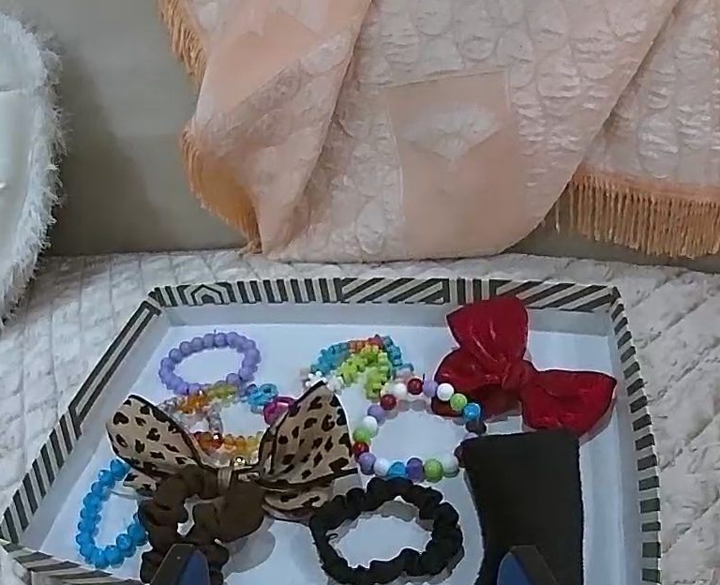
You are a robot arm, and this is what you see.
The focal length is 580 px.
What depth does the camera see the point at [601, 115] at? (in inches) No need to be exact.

14in

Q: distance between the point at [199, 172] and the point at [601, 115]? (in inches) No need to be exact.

12in

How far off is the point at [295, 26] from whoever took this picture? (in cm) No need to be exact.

40cm

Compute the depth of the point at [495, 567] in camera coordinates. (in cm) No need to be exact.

21cm

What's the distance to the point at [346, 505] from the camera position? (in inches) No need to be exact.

10in

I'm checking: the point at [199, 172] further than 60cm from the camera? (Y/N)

N

